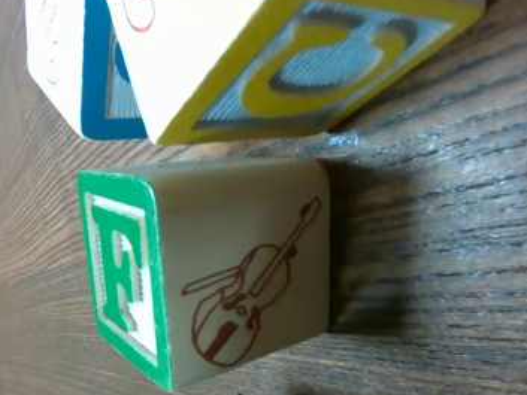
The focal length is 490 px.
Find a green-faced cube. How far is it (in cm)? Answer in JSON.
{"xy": [209, 252], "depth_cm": 6.5}
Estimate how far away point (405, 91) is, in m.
0.062
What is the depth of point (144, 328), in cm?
6.9
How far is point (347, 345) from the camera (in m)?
0.080
